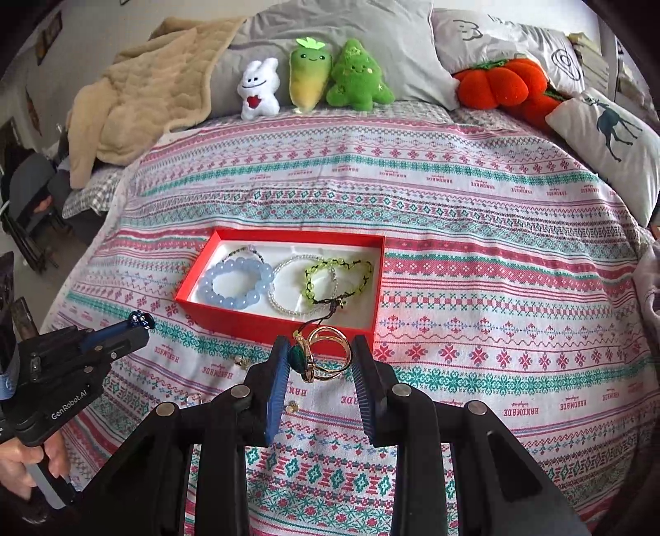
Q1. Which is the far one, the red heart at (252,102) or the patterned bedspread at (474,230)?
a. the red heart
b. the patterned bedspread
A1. a

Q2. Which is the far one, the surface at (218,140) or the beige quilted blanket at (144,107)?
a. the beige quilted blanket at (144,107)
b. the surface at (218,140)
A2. a

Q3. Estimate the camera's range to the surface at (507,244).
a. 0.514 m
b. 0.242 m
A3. b

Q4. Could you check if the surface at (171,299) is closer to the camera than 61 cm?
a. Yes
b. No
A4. a

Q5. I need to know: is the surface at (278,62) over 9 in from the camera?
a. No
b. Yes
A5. b

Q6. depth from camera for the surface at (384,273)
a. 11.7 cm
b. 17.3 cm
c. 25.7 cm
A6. c

